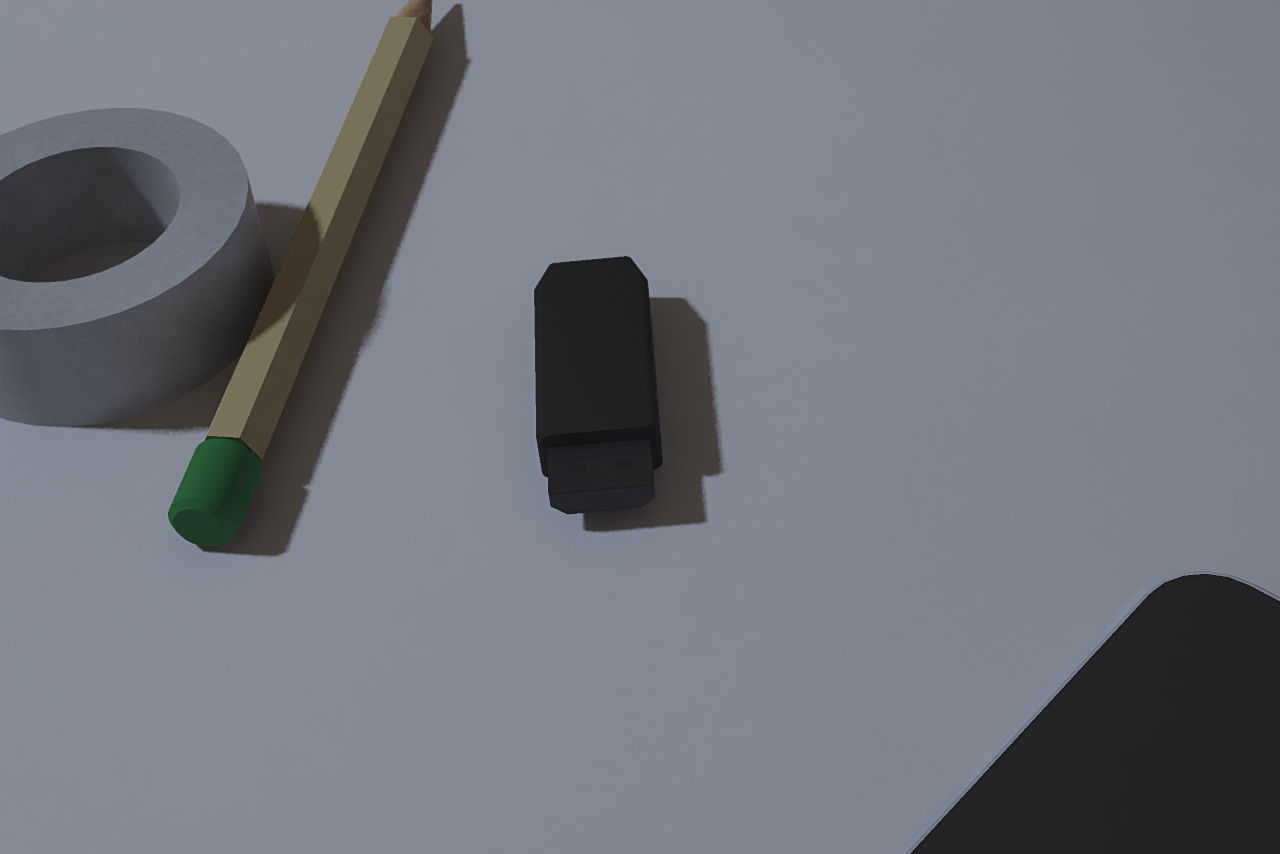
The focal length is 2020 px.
Which has the larger depth value, pixel (1113, 539) or pixel (332, 99)?
Pixel (332, 99) is the more distant one.
So how far away from us is the plug located at (596, 385) in this picture? No need to be exact.
0.28 meters from the camera.
I want the one farther from the camera, the pencil located at (300, 291) or pixel (1029, 800).
Farther: the pencil located at (300, 291)
Pixel (12, 170) is how far from the camera? No need to be exact.
0.31 meters or so.
Between pixel (157, 212) and pixel (115, 13), which is further from where the shot was taken?
Pixel (115, 13) is further.
Guess how far pixel (513, 215) is from the lens. No need to be exact.
It's about 0.32 meters away.
